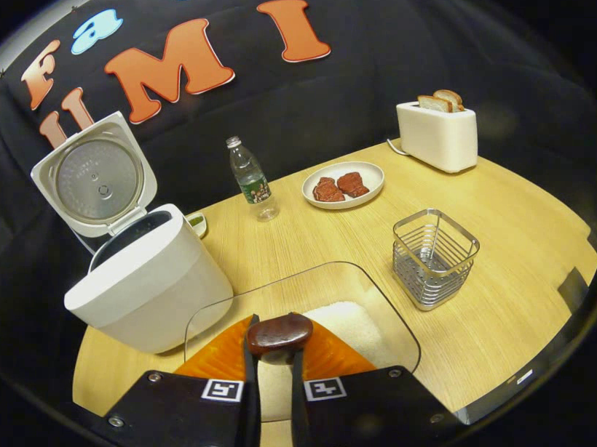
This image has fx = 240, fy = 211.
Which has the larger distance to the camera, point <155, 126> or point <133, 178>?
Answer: Farther: point <155, 126>
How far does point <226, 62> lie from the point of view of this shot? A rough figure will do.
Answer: I'd estimate 493 millimeters.
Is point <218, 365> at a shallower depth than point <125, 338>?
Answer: yes
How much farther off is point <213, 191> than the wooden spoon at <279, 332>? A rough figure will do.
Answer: That's about 659 millimeters.
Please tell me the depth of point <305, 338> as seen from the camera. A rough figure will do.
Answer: About 100 millimeters from the camera.
